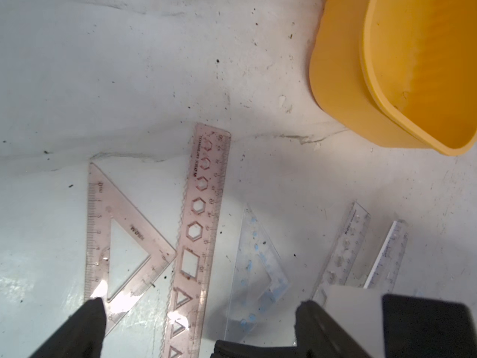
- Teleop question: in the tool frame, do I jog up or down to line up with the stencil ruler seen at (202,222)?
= down
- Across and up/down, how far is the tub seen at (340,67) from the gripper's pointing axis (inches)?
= 4.1 to the right, 2.7 up
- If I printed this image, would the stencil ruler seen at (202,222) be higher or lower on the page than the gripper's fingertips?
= higher
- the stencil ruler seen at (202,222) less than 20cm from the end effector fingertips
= yes
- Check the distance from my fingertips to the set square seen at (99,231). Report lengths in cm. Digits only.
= 10.0
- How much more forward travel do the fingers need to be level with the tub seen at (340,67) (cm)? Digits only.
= 14.2
